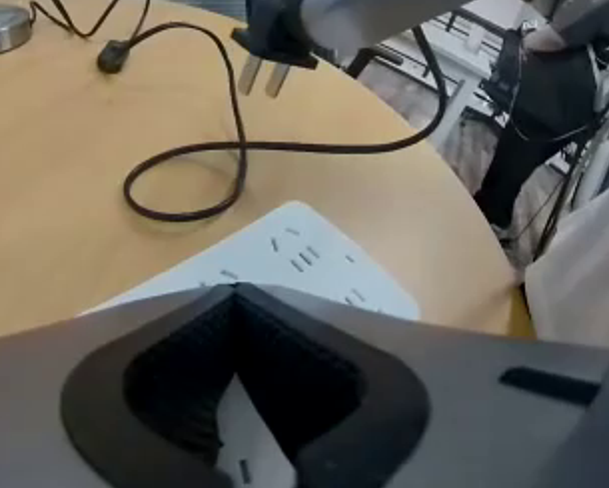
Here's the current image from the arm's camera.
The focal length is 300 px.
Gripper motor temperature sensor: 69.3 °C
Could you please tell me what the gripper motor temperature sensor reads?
The gripper motor temperature sensor reads 69.3 °C.
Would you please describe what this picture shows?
A close-up robot's view shows a black plug with its cord above a light wooden table holding a white power strip, with a person in dark clothing standing in the background.
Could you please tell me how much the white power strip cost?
The photo can't show that
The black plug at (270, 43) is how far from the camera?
around 6.8 cm
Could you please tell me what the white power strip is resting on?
A light wooden table
